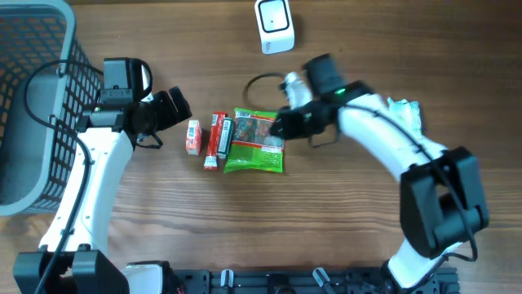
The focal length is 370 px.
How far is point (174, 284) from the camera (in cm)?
73.3
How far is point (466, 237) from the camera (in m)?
0.474
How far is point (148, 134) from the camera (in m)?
0.720
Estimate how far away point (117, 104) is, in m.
0.546
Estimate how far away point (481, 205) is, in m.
0.466
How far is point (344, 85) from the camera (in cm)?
68.2
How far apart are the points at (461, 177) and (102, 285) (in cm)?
43.6
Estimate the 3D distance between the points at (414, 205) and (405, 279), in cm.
25.3
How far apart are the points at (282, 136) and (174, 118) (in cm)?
23.2
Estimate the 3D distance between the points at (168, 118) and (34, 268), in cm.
37.1
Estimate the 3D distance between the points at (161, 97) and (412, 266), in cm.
52.9
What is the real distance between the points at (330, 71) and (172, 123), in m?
0.312
